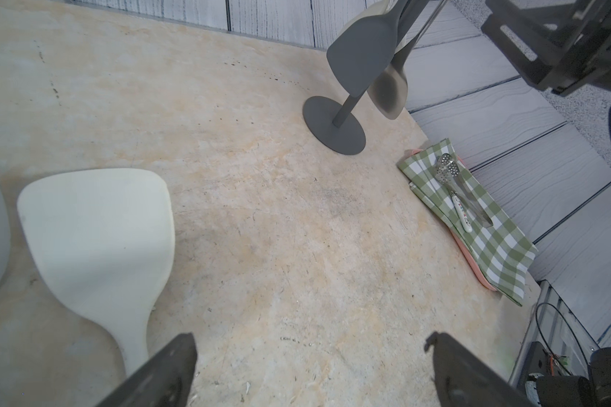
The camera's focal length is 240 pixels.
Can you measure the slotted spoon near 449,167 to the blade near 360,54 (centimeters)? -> The blade near 360,54 lies at a distance from the slotted spoon near 449,167 of about 33.5 cm.
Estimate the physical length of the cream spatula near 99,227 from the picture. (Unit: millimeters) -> End to end, the cream spatula near 99,227 spans about 134 mm.
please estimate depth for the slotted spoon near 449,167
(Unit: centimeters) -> The distance between the lens and the slotted spoon near 449,167 is 53.6 cm.
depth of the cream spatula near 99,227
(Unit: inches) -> Seen from the camera, the cream spatula near 99,227 lies at a depth of 8.1 in.
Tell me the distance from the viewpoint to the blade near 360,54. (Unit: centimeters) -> The blade near 360,54 is at a depth of 33.3 cm.
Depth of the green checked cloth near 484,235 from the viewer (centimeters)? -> The depth of the green checked cloth near 484,235 is 51.5 cm.
